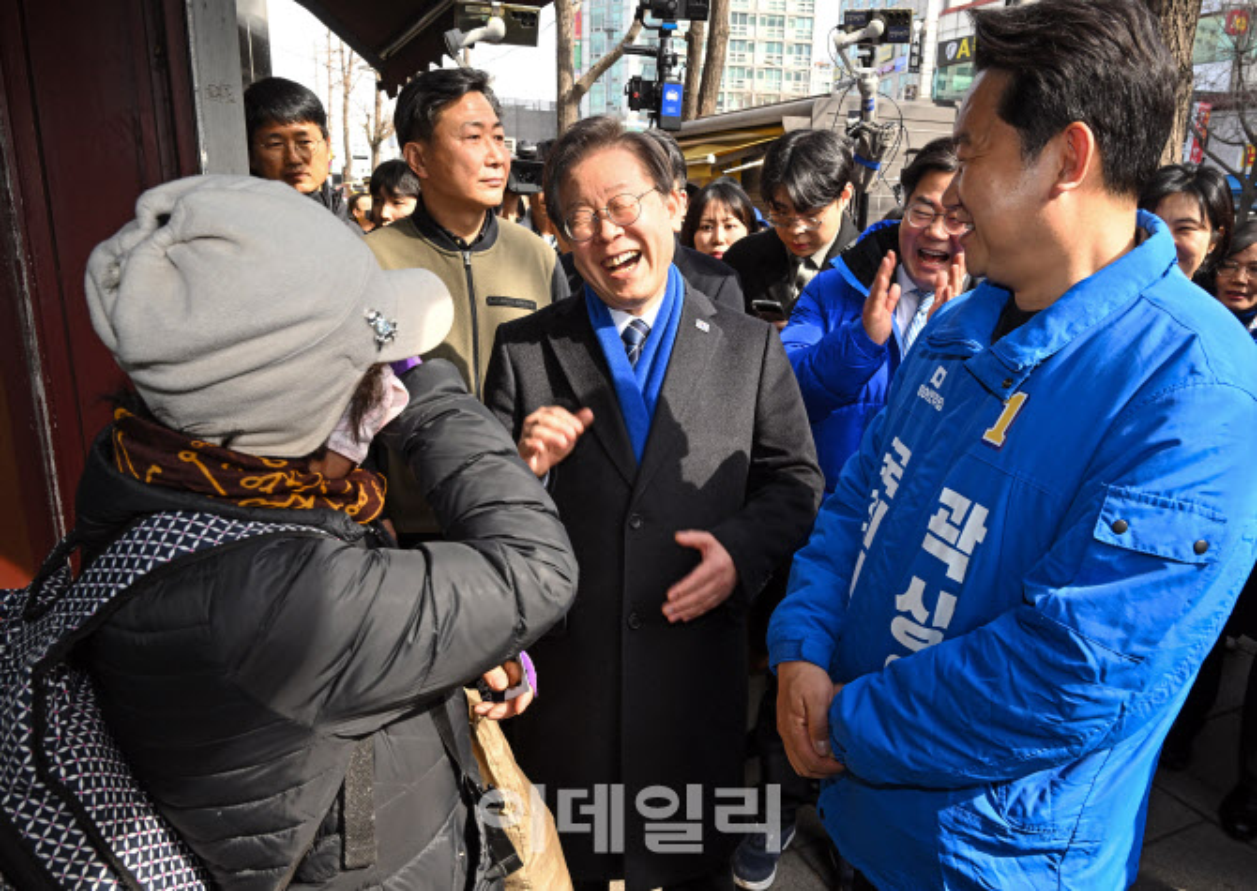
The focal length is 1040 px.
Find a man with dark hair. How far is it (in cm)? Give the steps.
Pixel: (460, 237)
Endpoints: (434, 529), (464, 68)
Size in pixels = sqrt((464 - 434)**2 + (529 - 68)**2) = 462 px
Physical size ~ 80.4 cm
Depth = focal length * physical size / size in pixels = 1040 * 80.4 / 462 = 181.0 cm
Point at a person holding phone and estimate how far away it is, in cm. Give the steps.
Pixel: (796, 220)
Endpoints: (762, 317), (828, 132)
Size in pixels = sqrt((828 - 762)**2 + (317 - 132)**2) = 196 px
Physical size ~ 38.6 cm
Depth = focal length * physical size / size in pixels = 1040 * 38.6 / 196 = 204.8 cm
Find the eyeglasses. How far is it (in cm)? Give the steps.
Pixel: (612, 212)
Endpoints: (565, 231), (657, 190)
Size in pixels = sqrt((657 - 565)**2 + (231 - 190)**2) = 101 px
Physical size ~ 12.7 cm
Depth = focal length * physical size / size in pixels = 1040 * 12.7 / 101 = 130.8 cm
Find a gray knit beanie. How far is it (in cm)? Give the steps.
Pixel: (252, 312)
Endpoints: (87, 278), (439, 342)
Size in pixels = sqrt((439 - 87)**2 + (342 - 278)**2) = 358 px
Physical size ~ 28.0 cm
Depth = focal length * physical size / size in pixels = 1040 * 28.0 / 358 = 81.3 cm
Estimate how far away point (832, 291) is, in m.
1.752
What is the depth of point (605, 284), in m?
1.329
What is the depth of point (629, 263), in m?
1.321
